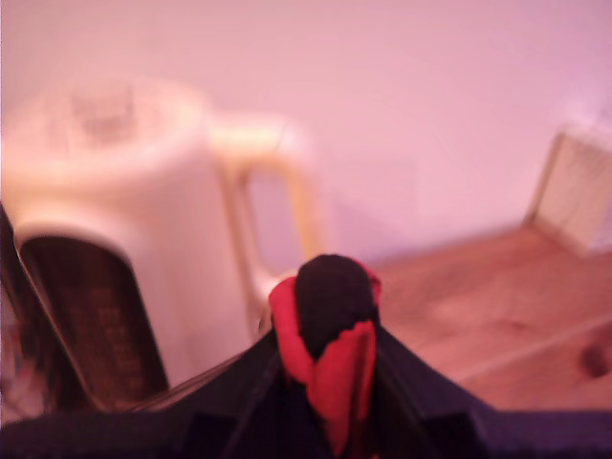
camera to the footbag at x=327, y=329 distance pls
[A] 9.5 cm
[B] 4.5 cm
A
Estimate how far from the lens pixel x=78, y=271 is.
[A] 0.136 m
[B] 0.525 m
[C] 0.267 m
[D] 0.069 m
C
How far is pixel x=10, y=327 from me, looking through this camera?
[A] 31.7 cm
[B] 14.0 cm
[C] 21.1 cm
A
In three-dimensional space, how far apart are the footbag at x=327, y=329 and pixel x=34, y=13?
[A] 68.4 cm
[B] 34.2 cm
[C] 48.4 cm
B
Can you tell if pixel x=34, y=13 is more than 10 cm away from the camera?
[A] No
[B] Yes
B
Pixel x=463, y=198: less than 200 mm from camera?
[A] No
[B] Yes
A
